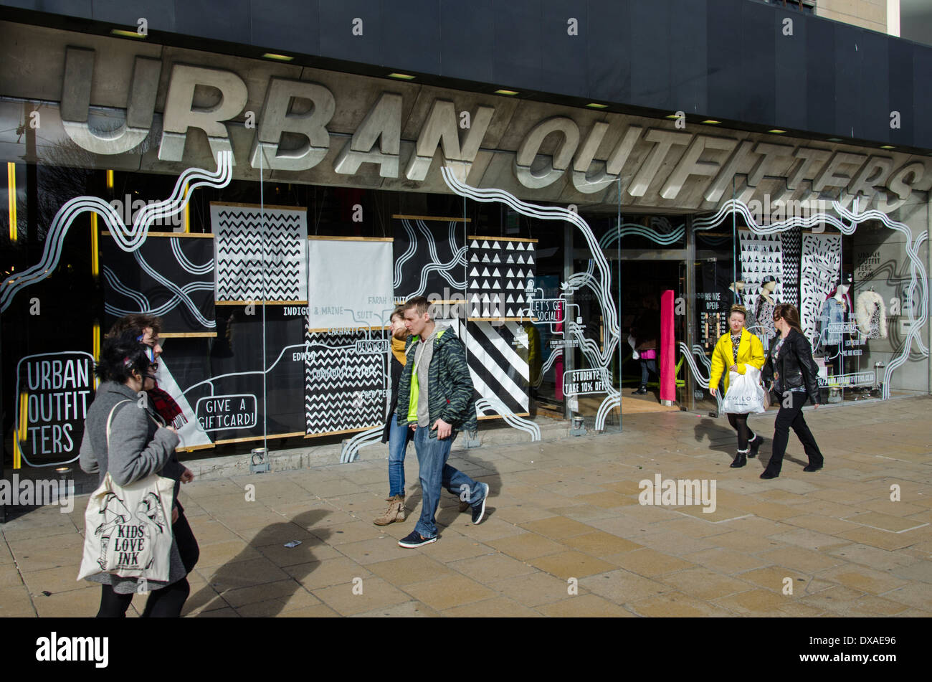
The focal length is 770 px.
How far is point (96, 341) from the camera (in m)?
7.75
